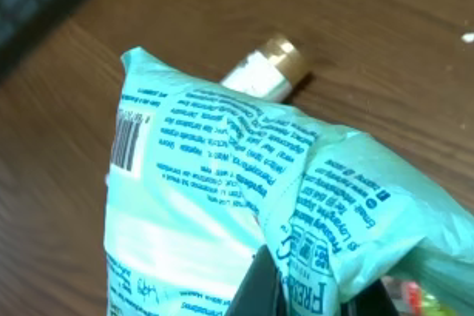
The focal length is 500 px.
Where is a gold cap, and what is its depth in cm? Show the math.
Position in the image: (280, 53)
Edges: (268, 39), (303, 76)
Span in the image = √((303 − 268)² + (76 − 39)²) = 51 px
Actual span ≈ 4.5 cm
Depth = focal length × actual span ÷ span in the image = 500 × 4.5 ÷ 51 = 44.1 cm
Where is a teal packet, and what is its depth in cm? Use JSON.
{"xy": [240, 176], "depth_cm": 9.6}
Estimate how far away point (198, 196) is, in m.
0.101
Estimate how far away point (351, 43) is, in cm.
48.4
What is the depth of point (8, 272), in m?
0.453
